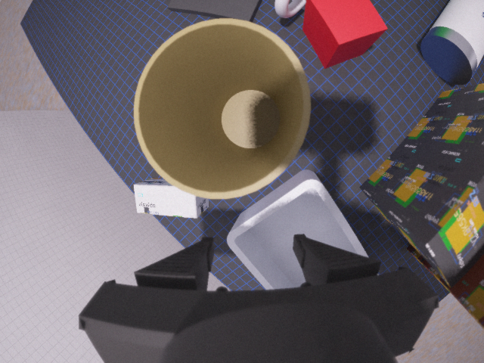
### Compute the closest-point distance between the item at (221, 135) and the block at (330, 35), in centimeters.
4.4

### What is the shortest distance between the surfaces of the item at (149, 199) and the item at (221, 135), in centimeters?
3.6

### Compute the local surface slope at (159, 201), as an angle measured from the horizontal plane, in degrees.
0

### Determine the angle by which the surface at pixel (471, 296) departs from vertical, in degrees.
23

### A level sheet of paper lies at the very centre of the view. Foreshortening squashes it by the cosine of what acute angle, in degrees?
16

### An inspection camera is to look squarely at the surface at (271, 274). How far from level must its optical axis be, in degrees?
0

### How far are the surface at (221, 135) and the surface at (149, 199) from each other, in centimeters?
8.6

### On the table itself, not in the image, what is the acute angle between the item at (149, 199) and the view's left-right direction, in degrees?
1

